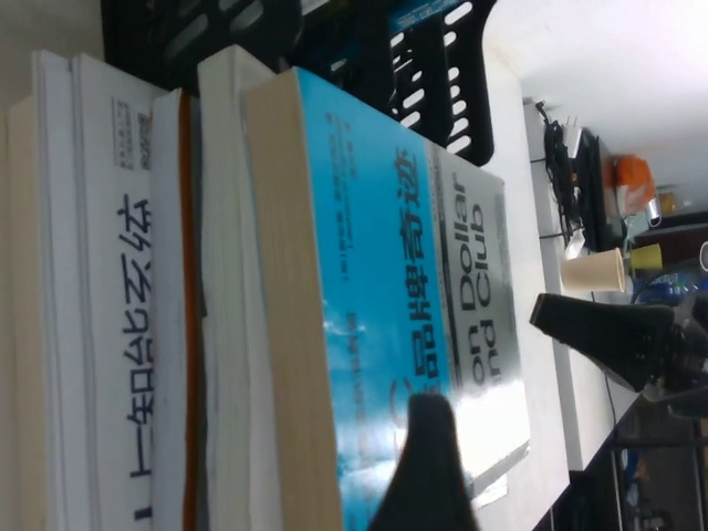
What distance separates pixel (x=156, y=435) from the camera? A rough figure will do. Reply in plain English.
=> Roughly 24 cm.
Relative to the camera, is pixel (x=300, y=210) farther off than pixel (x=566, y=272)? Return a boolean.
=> false
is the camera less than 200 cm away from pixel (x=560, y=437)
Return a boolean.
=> true
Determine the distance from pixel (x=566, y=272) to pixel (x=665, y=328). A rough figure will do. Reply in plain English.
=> About 75 cm.
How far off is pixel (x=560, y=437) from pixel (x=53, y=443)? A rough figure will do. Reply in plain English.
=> About 89 cm apart.
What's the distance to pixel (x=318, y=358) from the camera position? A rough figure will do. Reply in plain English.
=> The camera is 22 cm from pixel (x=318, y=358).
